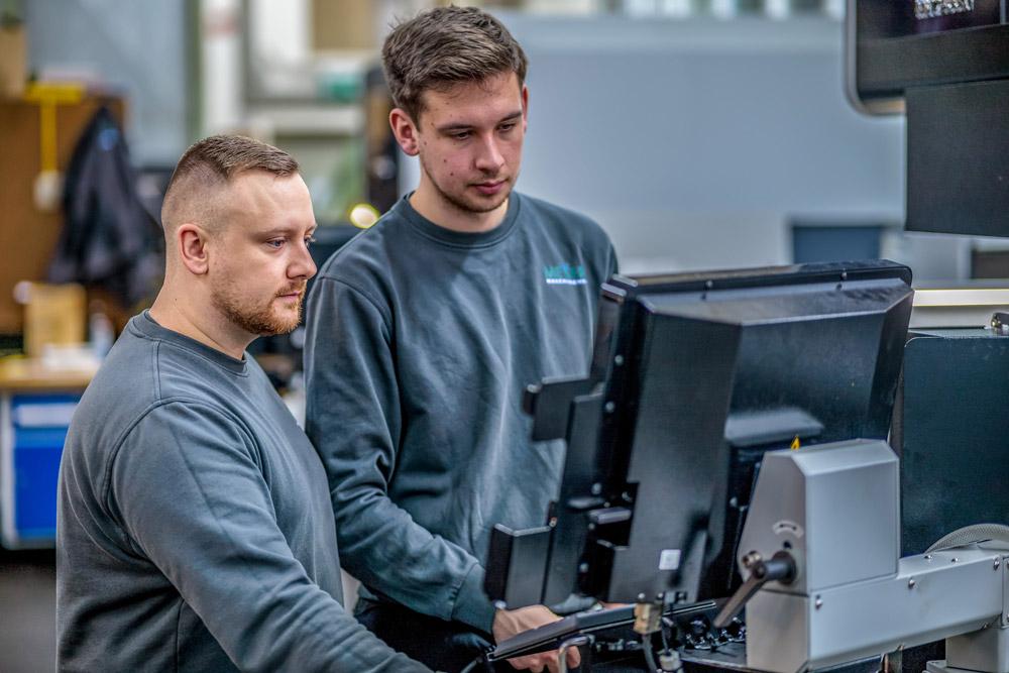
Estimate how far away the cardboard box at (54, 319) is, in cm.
790.0
